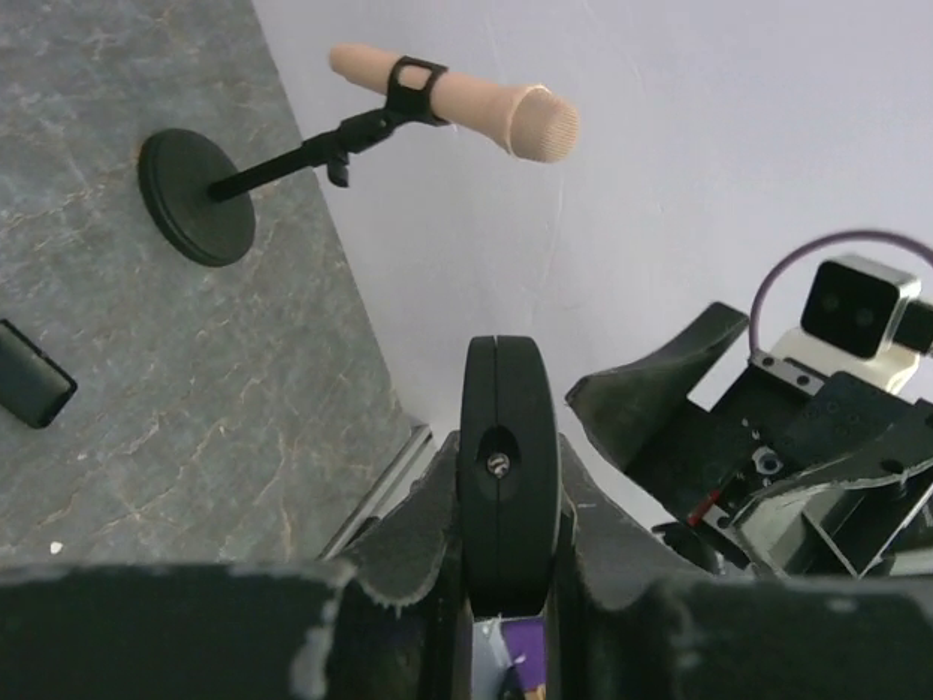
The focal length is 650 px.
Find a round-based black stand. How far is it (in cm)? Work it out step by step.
Position in the image: (208, 228)
Endpoints: (163, 130), (229, 264)
Apparent span = sqrt((229 - 163)^2 + (264 - 130)^2) = 149 px
True span: about 11.4 cm
Distance = focal length * true span / apparent span = 650 * 11.4 / 149 = 49.7 cm
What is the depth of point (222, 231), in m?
0.539
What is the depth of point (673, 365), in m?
0.296
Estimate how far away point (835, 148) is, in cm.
68.1
